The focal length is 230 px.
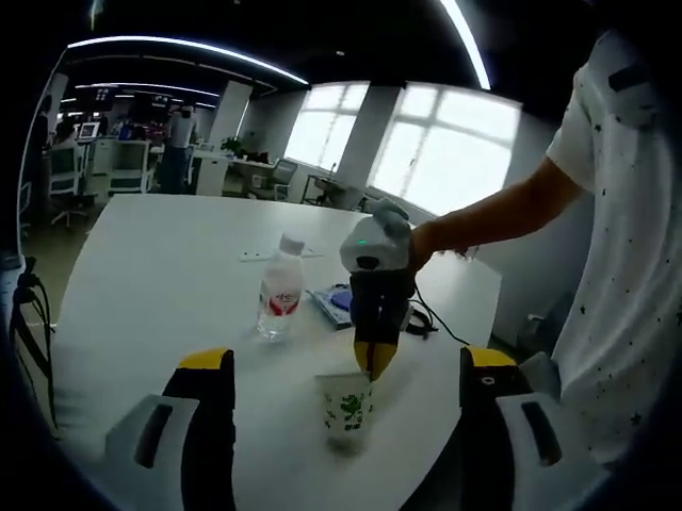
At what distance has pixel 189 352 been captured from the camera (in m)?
0.237

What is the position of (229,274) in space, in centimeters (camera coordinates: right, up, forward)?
(-26.2, -4.7, 45.0)

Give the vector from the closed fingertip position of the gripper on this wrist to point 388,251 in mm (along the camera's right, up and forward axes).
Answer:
(45, 52, 105)

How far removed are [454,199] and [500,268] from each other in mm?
972

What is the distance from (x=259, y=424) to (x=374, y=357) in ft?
0.540

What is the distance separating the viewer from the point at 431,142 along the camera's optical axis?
251.2cm

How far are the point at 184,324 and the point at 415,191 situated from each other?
112.36 inches

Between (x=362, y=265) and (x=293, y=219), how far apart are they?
79.4 centimetres

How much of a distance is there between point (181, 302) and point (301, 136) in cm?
461.5

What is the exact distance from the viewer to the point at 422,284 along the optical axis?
2.584ft

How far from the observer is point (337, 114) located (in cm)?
349.2

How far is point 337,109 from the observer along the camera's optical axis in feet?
11.469

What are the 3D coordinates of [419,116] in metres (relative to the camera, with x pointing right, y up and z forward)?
(0.995, 1.882, 2.560)

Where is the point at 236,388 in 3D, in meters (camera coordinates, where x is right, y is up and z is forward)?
(-0.144, -0.176, 0.226)

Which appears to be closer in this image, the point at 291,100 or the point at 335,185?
the point at 335,185

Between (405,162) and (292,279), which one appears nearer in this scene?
(292,279)

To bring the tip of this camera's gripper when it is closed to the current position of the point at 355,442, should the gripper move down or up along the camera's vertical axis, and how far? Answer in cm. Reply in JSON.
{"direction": "down", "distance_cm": 18.9}

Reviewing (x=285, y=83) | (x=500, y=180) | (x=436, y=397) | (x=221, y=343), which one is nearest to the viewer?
(x=221, y=343)

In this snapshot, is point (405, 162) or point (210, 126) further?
point (210, 126)

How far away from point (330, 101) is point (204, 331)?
4479 mm

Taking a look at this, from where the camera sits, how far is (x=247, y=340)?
0.311 m

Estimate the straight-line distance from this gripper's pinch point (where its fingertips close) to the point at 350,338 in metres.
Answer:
0.304

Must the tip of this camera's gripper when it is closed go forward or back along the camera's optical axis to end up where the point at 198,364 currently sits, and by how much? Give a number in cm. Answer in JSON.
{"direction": "back", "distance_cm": 5.2}

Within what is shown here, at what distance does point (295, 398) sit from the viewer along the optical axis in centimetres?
24.8

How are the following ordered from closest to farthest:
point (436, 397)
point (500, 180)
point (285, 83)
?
point (436, 397) → point (500, 180) → point (285, 83)

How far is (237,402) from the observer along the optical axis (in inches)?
8.18

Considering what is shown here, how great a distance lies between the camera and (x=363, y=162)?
314.1 cm
